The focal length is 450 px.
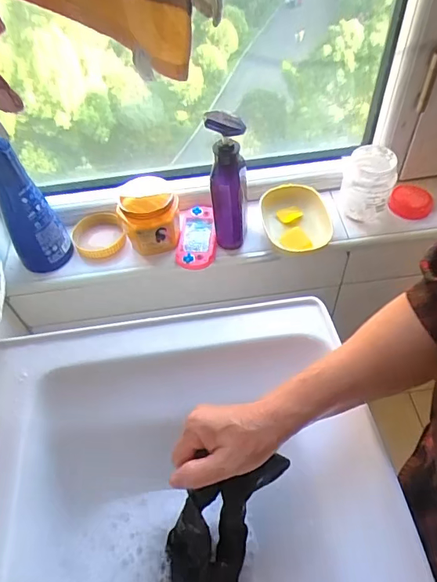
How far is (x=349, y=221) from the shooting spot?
788 mm

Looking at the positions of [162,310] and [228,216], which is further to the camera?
[162,310]

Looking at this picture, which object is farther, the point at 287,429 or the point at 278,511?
the point at 278,511

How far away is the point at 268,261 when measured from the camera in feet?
2.515

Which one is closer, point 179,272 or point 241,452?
point 241,452

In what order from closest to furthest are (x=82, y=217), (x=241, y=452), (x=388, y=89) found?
(x=241, y=452) → (x=388, y=89) → (x=82, y=217)

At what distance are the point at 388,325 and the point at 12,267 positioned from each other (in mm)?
631

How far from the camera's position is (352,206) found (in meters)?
0.764

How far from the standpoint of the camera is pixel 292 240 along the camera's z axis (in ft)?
2.459

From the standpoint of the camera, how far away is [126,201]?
69.9cm

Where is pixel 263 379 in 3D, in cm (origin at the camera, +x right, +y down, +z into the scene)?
(5.5, 10.7, 55.0)

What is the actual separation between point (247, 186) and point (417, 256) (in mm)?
332

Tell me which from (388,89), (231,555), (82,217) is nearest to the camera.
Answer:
(231,555)

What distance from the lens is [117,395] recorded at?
1.747ft

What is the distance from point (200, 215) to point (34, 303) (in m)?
0.327

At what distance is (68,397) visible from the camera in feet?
1.710

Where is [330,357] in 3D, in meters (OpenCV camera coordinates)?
(0.104, 0.061, 0.420)

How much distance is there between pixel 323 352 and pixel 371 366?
138mm

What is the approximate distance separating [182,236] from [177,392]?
317 mm

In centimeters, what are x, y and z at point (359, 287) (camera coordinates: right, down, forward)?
(26.9, -0.7, 86.5)

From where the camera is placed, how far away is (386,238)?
0.765 m

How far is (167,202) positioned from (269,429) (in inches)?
16.66

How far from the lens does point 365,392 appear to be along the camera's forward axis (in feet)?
1.333
